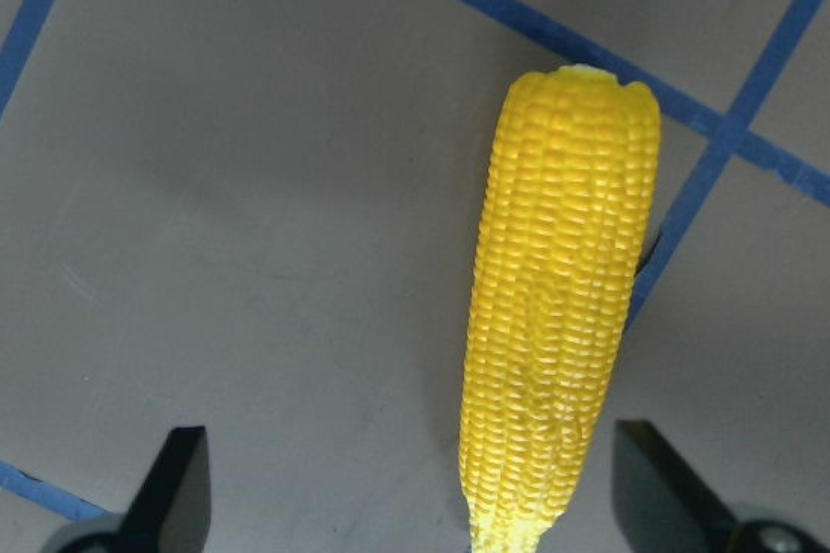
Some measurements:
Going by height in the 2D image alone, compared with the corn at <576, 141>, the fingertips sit lower.
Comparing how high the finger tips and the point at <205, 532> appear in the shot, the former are higher.
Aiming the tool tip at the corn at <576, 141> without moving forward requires 2.2 in right and 2.7 in up.
